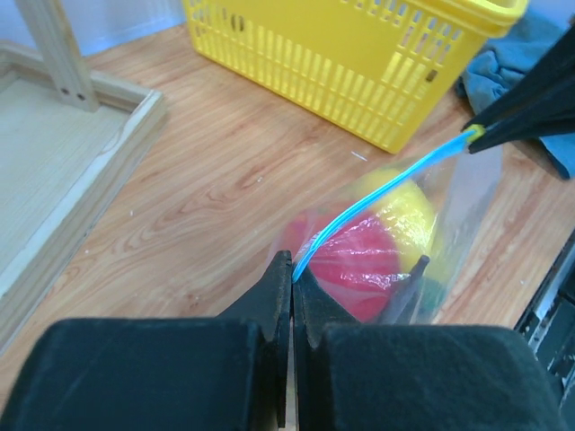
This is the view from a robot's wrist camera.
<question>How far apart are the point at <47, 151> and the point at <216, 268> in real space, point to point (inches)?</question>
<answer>10.6 in</answer>
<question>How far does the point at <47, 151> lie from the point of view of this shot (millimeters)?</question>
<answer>441 mm</answer>
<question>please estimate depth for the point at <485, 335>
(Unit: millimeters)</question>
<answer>34 mm</answer>
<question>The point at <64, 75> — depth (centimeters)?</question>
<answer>44.1 cm</answer>
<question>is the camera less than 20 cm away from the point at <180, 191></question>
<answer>no</answer>
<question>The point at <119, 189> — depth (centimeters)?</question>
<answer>43.0 cm</answer>
